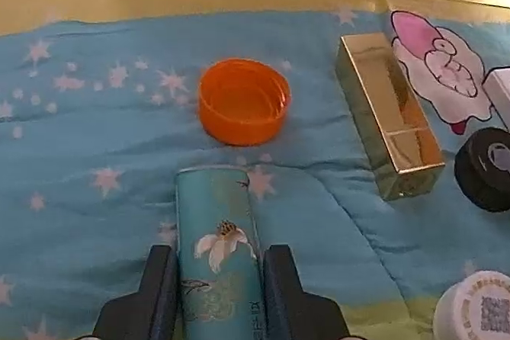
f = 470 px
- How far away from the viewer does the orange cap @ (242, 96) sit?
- It's roughly 15.6 centimetres from the lens.
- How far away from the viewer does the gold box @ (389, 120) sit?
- It's roughly 14.4 centimetres from the lens.
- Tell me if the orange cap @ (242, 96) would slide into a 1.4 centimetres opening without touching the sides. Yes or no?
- no
